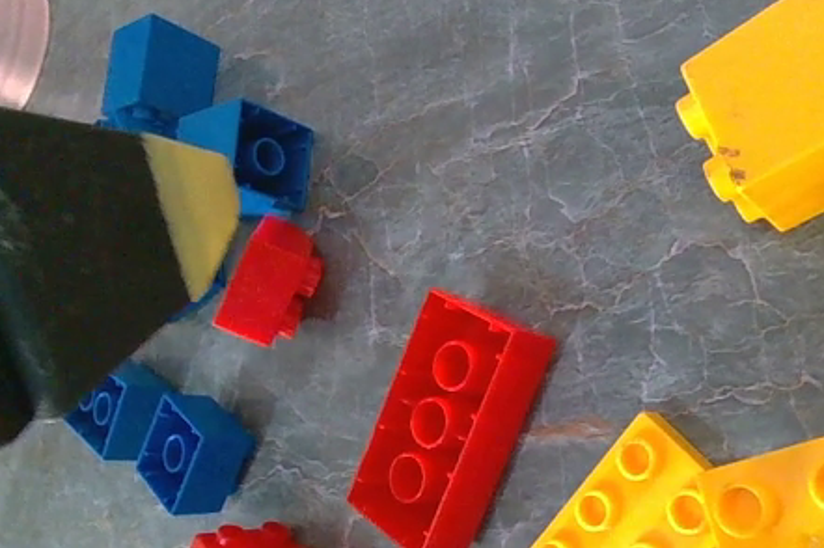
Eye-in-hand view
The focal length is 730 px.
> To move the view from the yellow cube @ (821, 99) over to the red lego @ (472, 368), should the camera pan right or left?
left
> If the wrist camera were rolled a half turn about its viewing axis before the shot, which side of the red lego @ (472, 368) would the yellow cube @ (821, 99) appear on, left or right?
left
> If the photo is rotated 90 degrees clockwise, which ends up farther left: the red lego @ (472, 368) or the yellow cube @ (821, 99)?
the red lego
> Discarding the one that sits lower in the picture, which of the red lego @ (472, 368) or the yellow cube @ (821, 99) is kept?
the yellow cube
